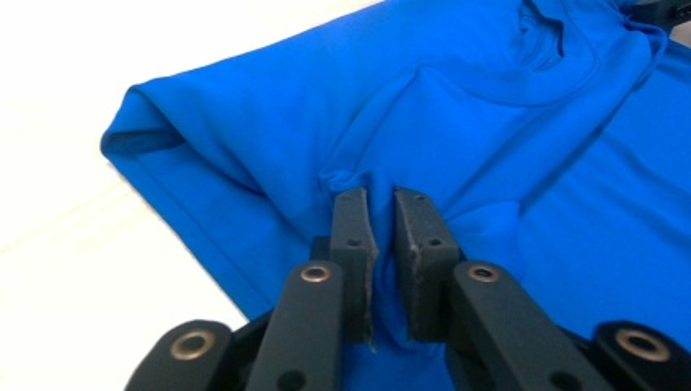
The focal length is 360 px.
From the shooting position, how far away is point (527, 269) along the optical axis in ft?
0.341

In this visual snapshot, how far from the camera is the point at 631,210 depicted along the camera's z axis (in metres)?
0.130

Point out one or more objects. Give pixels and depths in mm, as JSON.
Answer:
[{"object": "blue shirt", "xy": [506, 147], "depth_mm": 135}]

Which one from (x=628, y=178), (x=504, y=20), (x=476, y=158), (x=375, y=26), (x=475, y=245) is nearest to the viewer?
(x=475, y=245)

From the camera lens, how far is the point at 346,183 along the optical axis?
10.2 centimetres

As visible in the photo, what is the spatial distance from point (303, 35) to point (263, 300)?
0.120 metres

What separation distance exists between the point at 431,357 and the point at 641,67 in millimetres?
210

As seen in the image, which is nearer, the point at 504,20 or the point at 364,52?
the point at 364,52

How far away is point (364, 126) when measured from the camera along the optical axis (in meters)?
0.120

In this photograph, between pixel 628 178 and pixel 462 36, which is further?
pixel 462 36

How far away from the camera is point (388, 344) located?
8.4cm

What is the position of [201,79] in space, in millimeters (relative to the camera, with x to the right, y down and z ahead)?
(-42, -34, 103)

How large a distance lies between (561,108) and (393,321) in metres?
0.138

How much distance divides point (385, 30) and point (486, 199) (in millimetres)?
109

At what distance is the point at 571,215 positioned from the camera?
0.403ft

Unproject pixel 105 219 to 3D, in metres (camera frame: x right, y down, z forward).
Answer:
(-0.077, 0.007, 0.112)

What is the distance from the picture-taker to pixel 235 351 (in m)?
0.057

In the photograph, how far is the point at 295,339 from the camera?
0.053 metres
